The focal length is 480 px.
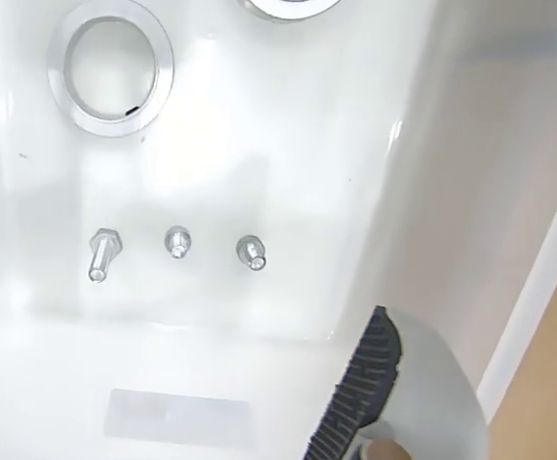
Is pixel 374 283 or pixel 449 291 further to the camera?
pixel 374 283

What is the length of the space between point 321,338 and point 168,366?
83mm

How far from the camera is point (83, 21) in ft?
0.607

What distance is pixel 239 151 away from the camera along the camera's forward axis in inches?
8.78

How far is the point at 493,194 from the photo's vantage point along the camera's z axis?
181 millimetres

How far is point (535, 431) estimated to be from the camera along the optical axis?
0.303 metres

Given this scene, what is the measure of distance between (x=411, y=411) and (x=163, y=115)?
0.164 metres

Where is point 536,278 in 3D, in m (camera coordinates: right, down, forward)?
(0.072, 0.015, 0.158)

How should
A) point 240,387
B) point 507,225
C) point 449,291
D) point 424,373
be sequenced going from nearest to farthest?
point 424,373
point 507,225
point 449,291
point 240,387

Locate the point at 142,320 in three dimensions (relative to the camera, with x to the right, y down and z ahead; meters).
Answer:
(-0.070, 0.045, 0.239)

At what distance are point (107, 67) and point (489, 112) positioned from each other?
143 millimetres

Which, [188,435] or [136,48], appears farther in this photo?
[136,48]

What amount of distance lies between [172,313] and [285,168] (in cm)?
8.8

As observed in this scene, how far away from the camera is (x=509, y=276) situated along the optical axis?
166 mm

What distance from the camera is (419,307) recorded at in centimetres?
21.2

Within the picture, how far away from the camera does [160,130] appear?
21.4 cm

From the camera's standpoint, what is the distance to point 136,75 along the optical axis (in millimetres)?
205

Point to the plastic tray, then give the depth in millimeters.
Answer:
(421, 116), 230 millimeters
